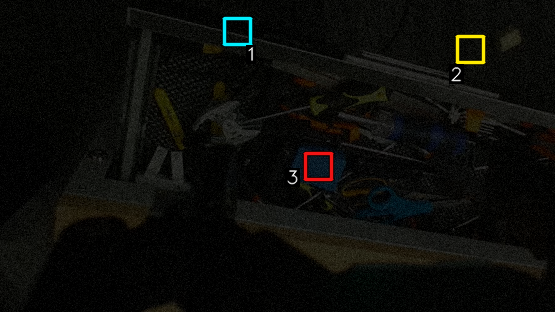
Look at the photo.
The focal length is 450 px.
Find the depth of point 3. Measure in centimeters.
Roughly 56.9cm from the viewpoint.

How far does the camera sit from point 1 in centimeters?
Its depth is about 46.2cm.

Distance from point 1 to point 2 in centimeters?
111.9cm or so.

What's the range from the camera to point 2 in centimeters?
It's roughly 136.1cm from the lens.

